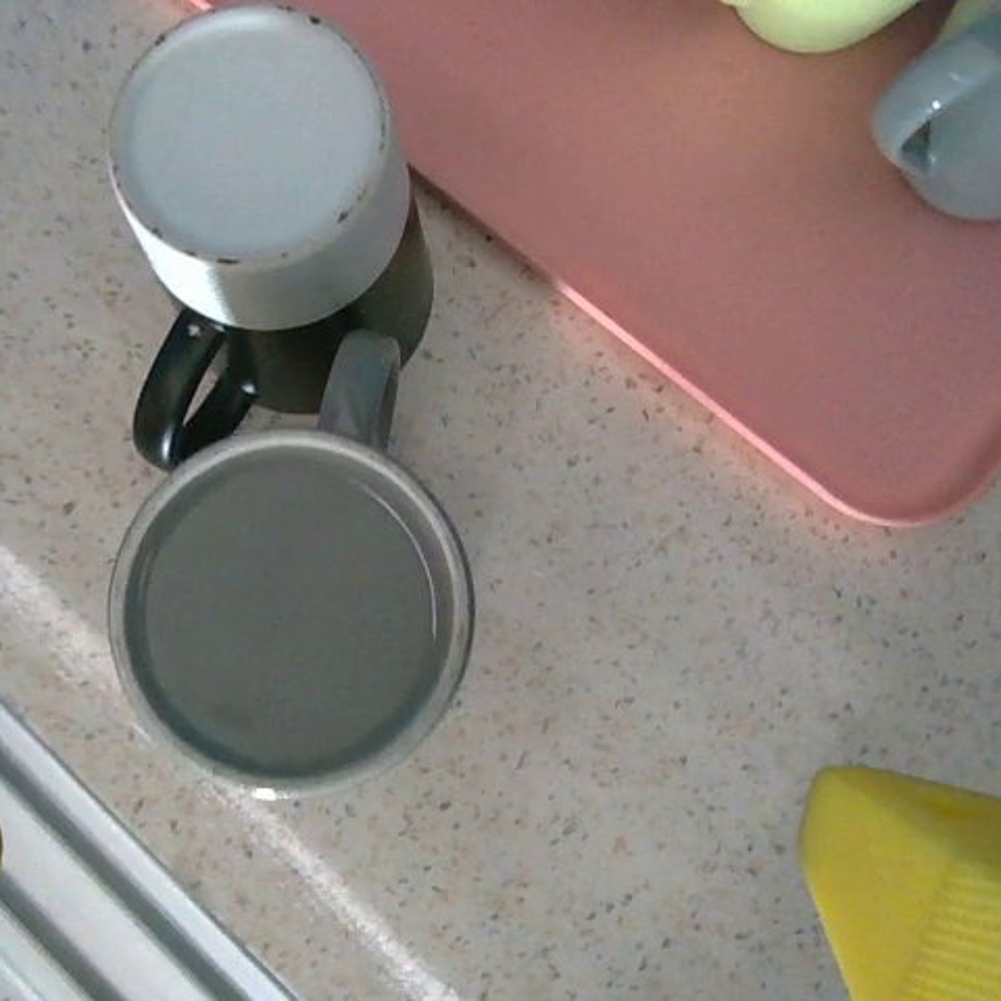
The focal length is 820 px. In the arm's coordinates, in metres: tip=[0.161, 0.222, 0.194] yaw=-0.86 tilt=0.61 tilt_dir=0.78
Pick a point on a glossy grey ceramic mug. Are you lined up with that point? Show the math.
Glossy grey ceramic mug: at (290, 595)
Spot straight below the gripper: (412, 735)
Error right in the image: about -0.025 m
Error up in the image: about 0.028 m
Image right, in the arm's axes = (cos(yaw), sin(yaw)) = (cos(-0.86), sin(-0.86)) = (0.652, -0.758)
Image up, in the arm's axes = (-sin(yaw), cos(yaw)) = (0.758, 0.652)
Move = error right * image right + error up * image up = -0.025 * (0.652, -0.758) + 0.028 * (0.758, 0.652) = (0.005, 0.037) m
Goal = tip + move = (0.161, 0.222) + (0.005, 0.037) = (0.166, 0.259) m
Length of the move = sqrt(0.005^2 + 0.037^2) = 0.037 m
Lined up (within 0.02 m)? 0.037 >= 0.02, so no
